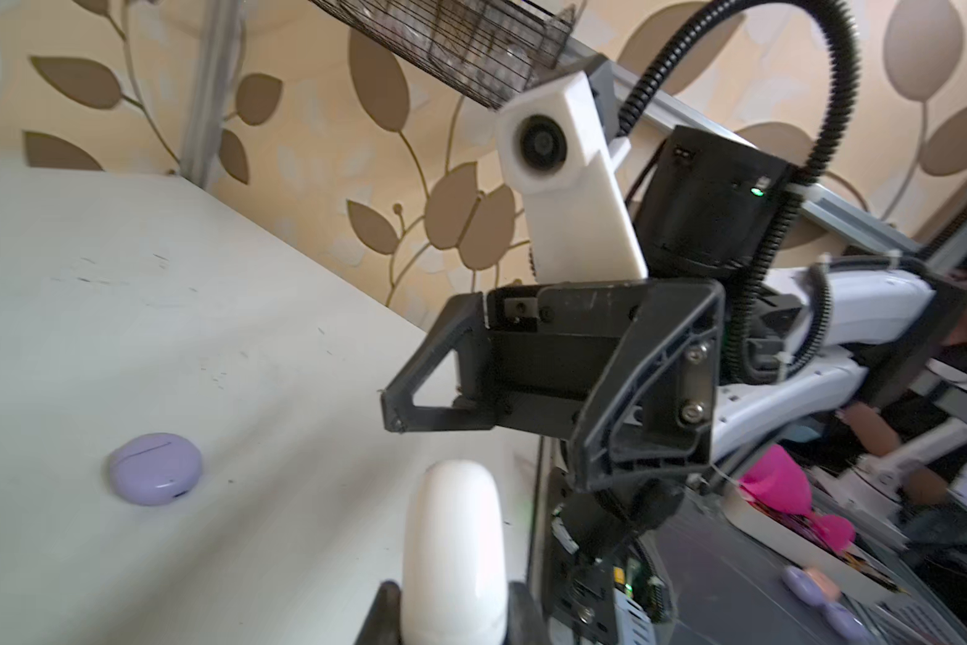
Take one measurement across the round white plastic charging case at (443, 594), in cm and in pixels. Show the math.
Actual size ≈ 2.0 cm
Opposite edges: (400, 593), (508, 596)
Size in the image = √((508 - 400)² + (596 - 593)²) = 108 px
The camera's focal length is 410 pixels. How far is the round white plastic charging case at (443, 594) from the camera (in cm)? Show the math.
Depth = focal length · actual size / size in the image = 410 · 2.0 / 108 = 7.6 cm
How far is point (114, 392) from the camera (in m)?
0.314
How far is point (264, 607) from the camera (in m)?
0.249
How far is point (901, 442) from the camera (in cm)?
96.1
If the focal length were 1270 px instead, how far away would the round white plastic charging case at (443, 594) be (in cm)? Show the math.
Depth = focal length · actual size / size in the image = 1270 · 2.0 / 108 = 23.5 cm
